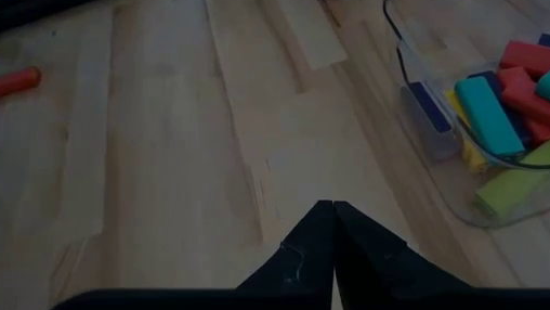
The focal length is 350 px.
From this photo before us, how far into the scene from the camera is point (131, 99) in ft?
1.37

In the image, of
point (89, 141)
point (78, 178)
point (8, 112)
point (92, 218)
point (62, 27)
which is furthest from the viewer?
point (62, 27)

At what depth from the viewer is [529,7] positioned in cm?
34.9

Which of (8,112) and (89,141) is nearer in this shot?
(89,141)

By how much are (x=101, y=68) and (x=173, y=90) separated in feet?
0.41

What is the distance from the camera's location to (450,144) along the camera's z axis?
27.4 cm

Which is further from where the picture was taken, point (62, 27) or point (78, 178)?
point (62, 27)

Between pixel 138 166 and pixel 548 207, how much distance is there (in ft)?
1.17

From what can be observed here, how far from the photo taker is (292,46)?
0.40 metres

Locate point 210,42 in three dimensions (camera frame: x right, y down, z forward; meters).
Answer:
(-0.079, -0.138, 0.441)

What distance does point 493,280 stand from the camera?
0.23m

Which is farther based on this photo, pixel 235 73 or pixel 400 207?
pixel 235 73

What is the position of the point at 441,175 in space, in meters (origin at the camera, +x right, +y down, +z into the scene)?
(0.135, 0.016, 0.274)

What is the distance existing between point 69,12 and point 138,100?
27.3 cm

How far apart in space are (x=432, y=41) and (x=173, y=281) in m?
0.34

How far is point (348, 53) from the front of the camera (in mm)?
375

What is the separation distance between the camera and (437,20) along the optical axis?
0.37 m

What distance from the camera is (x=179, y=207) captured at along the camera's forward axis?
0.32m

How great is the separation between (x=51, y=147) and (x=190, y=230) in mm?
212

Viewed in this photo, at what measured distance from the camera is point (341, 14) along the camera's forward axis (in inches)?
16.24

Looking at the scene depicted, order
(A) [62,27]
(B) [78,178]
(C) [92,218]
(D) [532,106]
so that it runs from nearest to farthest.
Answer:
(D) [532,106]
(C) [92,218]
(B) [78,178]
(A) [62,27]

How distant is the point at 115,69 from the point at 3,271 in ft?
0.81

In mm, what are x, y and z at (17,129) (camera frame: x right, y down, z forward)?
(-302, -30, 436)
